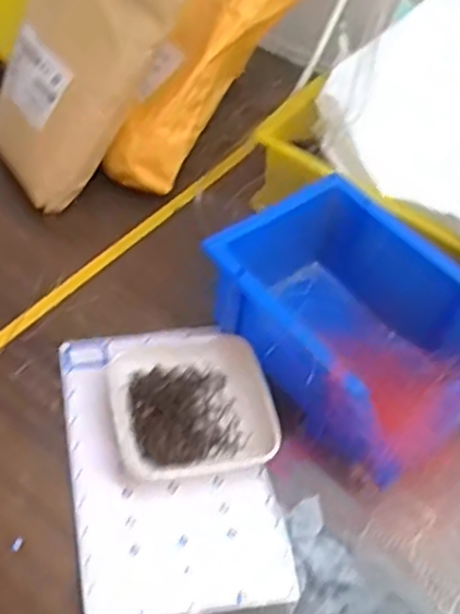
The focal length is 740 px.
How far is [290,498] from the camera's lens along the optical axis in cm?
44.8

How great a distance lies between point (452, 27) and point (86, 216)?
0.310m

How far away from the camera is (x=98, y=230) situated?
1.913 ft

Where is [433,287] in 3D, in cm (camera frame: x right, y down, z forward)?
(12.9, -1.2, 48.8)

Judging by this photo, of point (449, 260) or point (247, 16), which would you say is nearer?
point (449, 260)

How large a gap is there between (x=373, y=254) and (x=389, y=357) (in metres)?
0.068

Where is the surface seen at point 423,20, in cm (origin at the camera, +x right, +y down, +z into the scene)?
(14.3, -21.2, 58.3)

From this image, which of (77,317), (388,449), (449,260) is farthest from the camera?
(77,317)

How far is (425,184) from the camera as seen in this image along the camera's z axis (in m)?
0.551

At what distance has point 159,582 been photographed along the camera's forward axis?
0.401 meters

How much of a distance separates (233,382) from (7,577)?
191 mm

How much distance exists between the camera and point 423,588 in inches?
16.69

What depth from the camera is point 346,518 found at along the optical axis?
17.56 inches

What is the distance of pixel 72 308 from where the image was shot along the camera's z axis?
0.537 meters

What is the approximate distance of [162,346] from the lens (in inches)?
19.92

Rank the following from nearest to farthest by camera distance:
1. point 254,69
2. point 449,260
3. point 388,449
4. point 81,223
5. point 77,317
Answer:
point 388,449, point 449,260, point 77,317, point 81,223, point 254,69

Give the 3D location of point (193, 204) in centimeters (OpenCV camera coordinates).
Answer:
(-3.0, -8.3, 61.5)

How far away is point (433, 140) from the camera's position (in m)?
0.557

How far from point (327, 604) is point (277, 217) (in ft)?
0.799

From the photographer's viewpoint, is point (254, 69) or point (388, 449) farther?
point (254, 69)

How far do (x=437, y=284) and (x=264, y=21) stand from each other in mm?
240

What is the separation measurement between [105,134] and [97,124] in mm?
13
